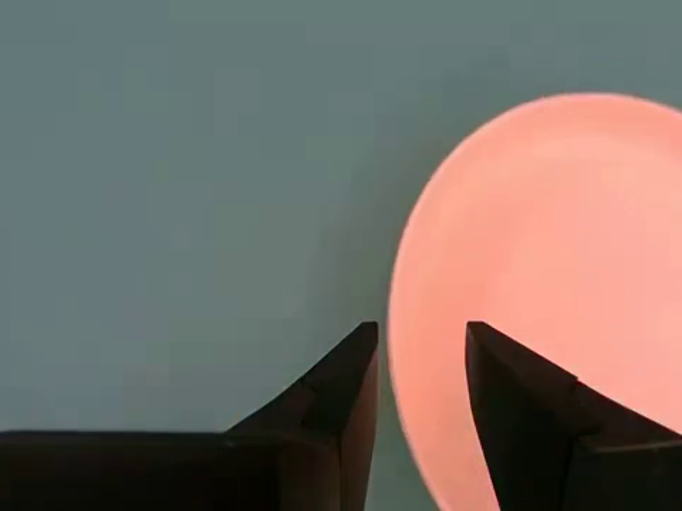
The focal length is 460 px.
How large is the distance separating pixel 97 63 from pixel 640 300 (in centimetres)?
22.0

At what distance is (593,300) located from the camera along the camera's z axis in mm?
167

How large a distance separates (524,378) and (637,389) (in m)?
0.12

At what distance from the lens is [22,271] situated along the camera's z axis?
148 mm

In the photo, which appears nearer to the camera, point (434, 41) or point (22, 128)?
point (22, 128)

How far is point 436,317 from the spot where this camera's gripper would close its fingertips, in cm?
5.0

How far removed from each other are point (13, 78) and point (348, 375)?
6.49 inches

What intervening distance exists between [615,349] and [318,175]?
128 millimetres

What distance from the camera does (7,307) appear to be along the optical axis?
0.14 metres

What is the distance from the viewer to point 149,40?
176 millimetres

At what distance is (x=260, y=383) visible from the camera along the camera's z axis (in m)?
0.15

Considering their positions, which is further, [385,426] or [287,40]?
[287,40]

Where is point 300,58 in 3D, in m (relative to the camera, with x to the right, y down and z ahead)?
(-0.015, -0.077, 0.182)

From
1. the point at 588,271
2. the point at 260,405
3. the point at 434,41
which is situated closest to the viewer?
the point at 260,405

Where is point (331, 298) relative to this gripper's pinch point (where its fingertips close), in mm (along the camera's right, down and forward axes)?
(-22, -6, 49)

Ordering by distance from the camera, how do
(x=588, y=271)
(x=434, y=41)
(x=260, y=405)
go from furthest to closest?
1. (x=434, y=41)
2. (x=588, y=271)
3. (x=260, y=405)

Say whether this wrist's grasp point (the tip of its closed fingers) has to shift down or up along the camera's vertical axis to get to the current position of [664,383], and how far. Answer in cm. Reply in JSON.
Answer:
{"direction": "down", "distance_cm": 2.8}

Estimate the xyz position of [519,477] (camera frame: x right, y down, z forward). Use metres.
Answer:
(0.029, 0.037, 0.073)

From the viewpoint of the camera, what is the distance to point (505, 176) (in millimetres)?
169

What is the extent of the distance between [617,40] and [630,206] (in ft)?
0.29

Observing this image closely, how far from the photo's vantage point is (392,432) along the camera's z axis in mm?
148

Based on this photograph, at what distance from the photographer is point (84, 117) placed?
16.5 cm

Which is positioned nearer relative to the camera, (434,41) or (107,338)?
(107,338)

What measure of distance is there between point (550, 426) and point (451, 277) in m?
0.10

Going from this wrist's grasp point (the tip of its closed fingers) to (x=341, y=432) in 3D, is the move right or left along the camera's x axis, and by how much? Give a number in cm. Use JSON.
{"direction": "left", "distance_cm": 1.9}

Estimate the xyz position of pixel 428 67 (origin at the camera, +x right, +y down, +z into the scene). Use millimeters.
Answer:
(37, -78, 189)

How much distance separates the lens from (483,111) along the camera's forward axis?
0.19 metres
